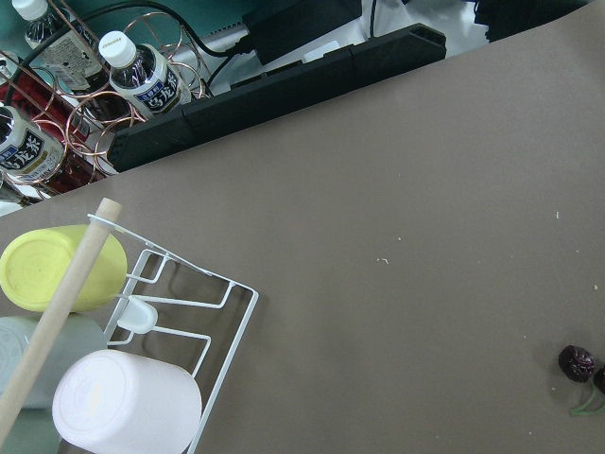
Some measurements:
Prompt: Given the spot at pixel (300, 207) and the spot at pixel (402, 387), return the one closer to the camera.
Response: The spot at pixel (402, 387).

Prompt: Could you estimate how far the spot at pixel (408, 251) is from the camera (millimetres)?
Response: Roughly 422 mm.

Prompt: How far is the spot at pixel (80, 26) from me, looking through this camera (millimetres)?
Response: Roughly 485 mm.

Prompt: what is distance of the spot at pixel (258, 182) to the camera
In millimetres, please.
Response: Roughly 471 mm.

